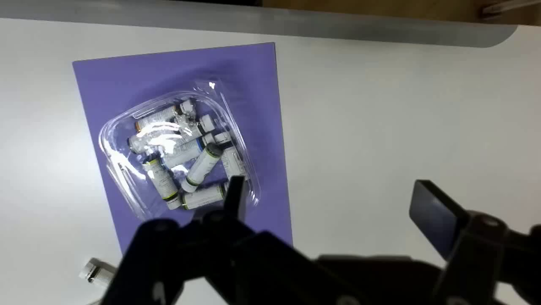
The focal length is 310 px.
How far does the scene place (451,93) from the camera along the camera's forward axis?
0.48 meters

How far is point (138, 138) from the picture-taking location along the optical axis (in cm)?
39.0

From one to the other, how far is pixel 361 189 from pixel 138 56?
37.7 centimetres

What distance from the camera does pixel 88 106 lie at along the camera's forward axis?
1.332ft

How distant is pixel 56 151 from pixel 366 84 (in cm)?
44.0

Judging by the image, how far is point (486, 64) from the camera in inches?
18.66

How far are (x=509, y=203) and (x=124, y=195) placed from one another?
639 mm

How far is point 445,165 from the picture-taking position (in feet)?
1.67

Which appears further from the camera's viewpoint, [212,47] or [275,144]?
[275,144]

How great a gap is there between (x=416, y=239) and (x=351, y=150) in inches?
8.26

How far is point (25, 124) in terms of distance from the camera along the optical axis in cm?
40.1

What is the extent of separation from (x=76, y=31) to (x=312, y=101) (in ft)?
1.03

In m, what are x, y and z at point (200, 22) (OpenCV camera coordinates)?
(-0.092, -0.169, 0.400)

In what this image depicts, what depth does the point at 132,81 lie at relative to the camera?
0.41 metres

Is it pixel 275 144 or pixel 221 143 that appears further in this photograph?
pixel 275 144

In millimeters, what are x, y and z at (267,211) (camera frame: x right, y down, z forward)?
(-7, 89, 483)

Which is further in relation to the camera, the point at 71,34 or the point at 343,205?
the point at 343,205

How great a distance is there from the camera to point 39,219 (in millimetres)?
436

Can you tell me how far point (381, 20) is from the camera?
17.08 inches

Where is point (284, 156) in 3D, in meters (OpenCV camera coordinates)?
(0.019, 0.004, 0.464)

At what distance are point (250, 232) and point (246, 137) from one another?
13.63 inches
